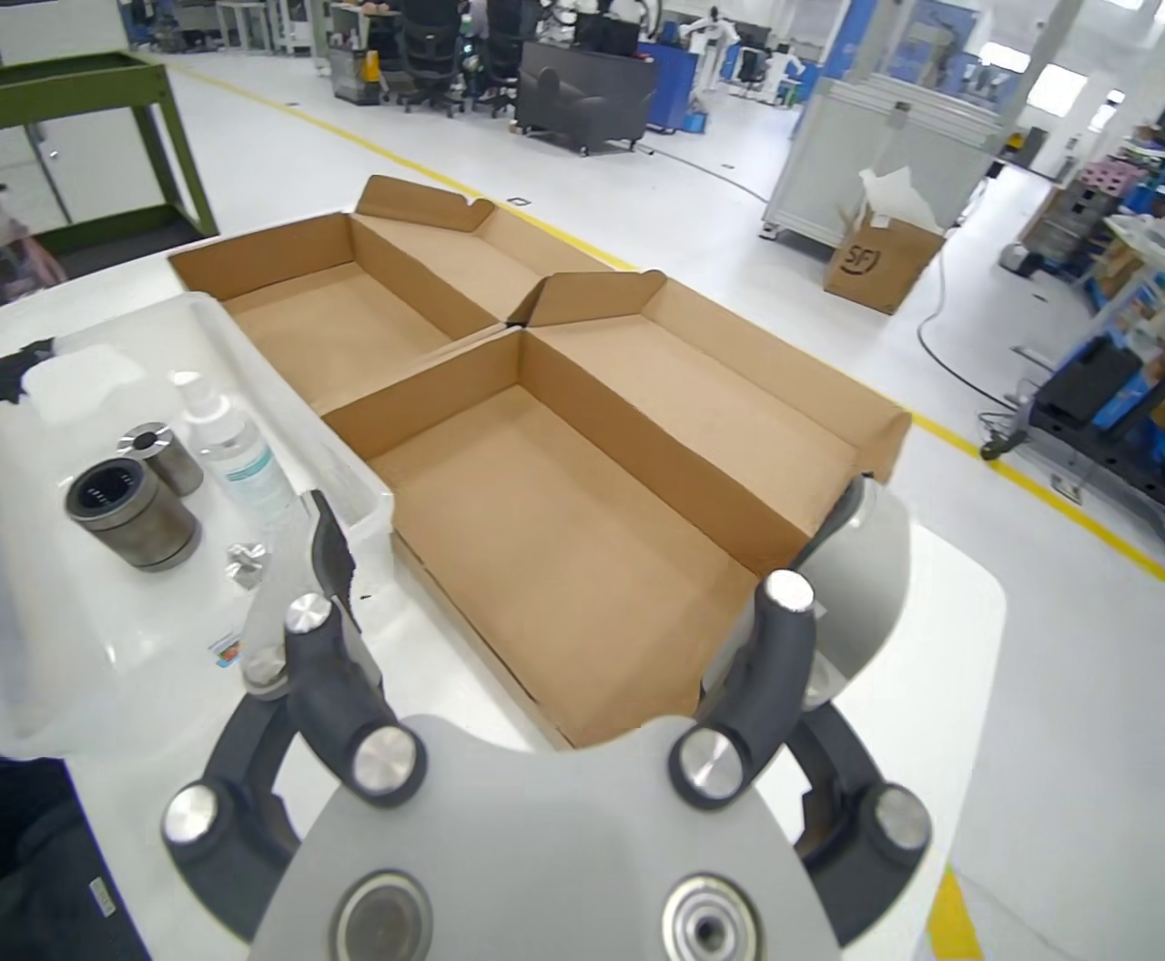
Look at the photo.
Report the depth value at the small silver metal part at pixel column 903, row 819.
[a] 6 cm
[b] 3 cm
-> a
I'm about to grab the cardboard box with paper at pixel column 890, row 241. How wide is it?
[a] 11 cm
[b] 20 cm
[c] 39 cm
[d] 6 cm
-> c
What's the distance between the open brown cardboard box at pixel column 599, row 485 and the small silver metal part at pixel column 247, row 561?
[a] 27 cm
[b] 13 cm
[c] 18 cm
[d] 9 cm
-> a
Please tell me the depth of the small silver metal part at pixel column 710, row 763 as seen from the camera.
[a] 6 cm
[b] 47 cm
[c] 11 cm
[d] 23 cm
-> a
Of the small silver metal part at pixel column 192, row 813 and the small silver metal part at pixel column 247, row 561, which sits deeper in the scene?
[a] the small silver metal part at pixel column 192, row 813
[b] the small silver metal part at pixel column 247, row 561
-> b
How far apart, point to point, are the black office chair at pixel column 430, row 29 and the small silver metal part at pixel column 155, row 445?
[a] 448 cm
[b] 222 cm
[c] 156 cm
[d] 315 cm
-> a
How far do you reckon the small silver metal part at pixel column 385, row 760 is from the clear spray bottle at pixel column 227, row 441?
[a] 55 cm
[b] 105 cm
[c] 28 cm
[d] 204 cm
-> c
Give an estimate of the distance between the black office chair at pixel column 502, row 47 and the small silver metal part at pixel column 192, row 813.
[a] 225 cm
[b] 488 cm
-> b
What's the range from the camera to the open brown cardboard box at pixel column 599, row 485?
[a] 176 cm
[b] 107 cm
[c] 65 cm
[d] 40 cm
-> d
